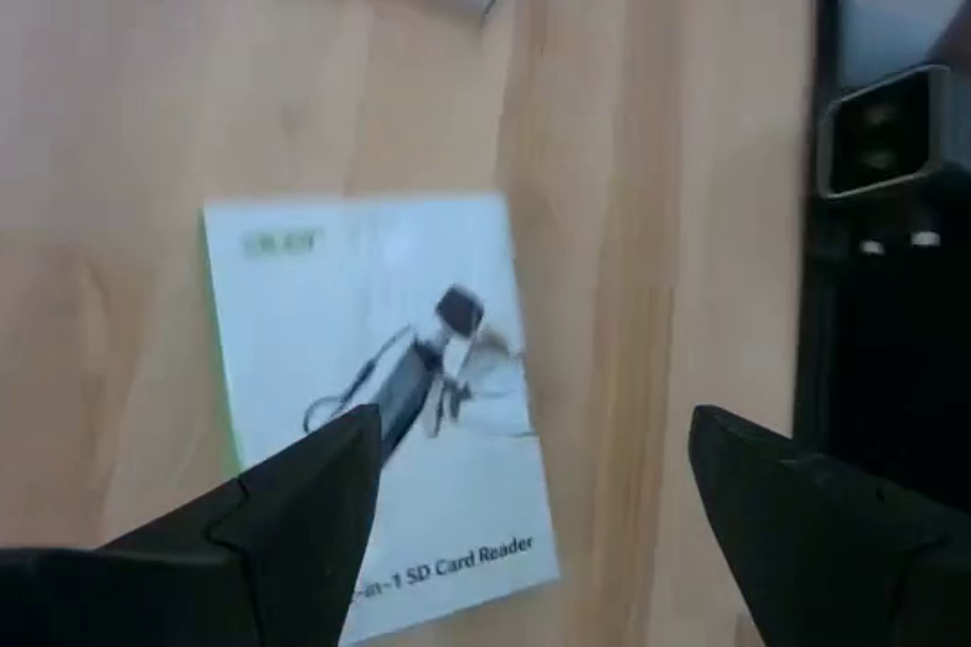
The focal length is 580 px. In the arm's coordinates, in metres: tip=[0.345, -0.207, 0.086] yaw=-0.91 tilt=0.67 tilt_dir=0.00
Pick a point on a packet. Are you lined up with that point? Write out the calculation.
Packet: pixel (364, 360)
Where the gripper would land, going straight down: (430, 429)
Gap right in the picture ≈ -0.019 m
Gap up in the picture ≈ 0.018 m
Picture right, in the arm's axes = (cos(yaw), sin(yaw)) = (cos(-0.91), sin(-0.91)) = (0.614, -0.790)
Picture up, in the arm's axes = (-sin(yaw), cos(yaw)) = (0.790, 0.614)
Move = gap right · picture right + gap up · picture up = -0.019 · (0.614, -0.790) + 0.018 · (0.790, 0.614) = (0.003, 0.026) m
New position = tip + move = (0.345, -0.207) + (0.003, 0.026) = (0.348, -0.181) m
Distance to move = √(0.003² + 0.026²) = 0.026 m
Lined up (within 0.02 m)? 0.026 ≥ 0.02, so no
